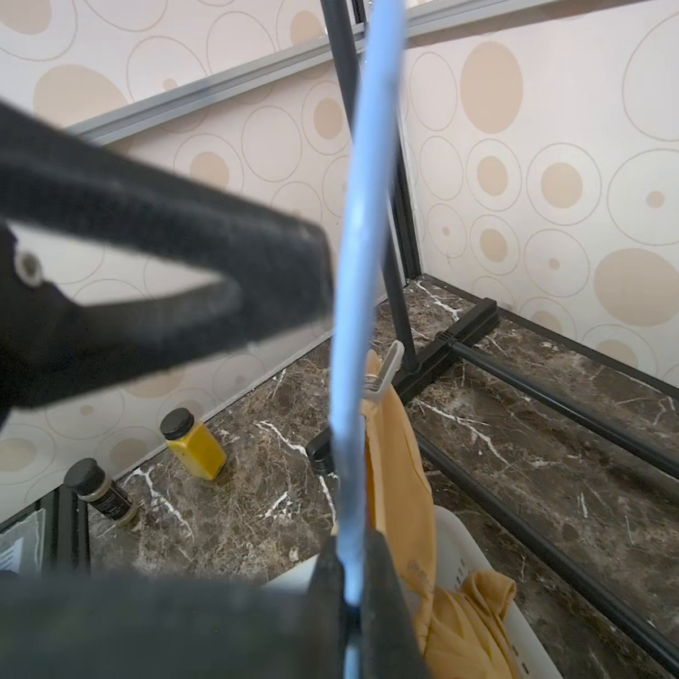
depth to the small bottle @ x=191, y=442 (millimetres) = 520
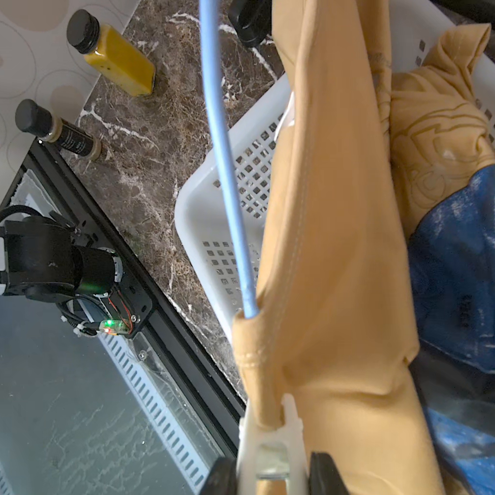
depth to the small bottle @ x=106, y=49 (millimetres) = 404
